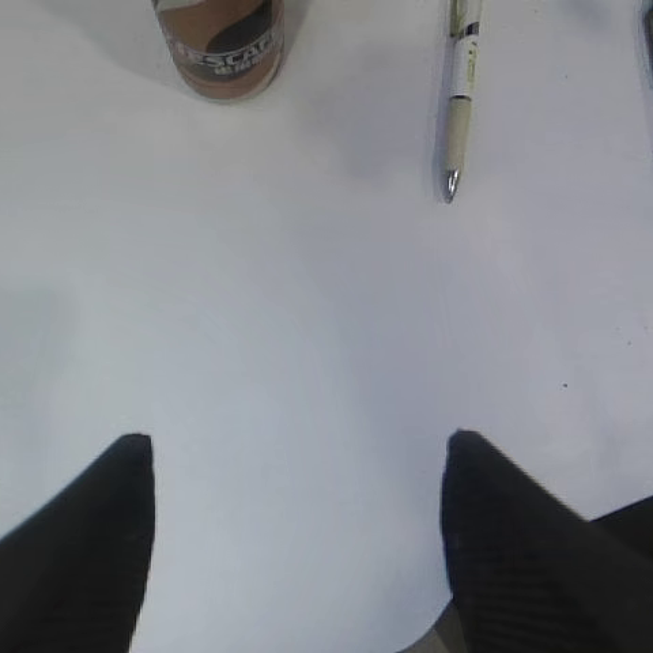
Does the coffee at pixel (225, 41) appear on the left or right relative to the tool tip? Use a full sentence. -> To line up with the coffee at pixel (225, 41), the gripper must shift left.
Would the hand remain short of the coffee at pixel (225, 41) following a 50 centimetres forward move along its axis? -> Nope
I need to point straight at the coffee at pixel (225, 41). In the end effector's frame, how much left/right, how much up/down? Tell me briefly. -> It's 2.9 centimetres to the left and 7.5 centimetres up.
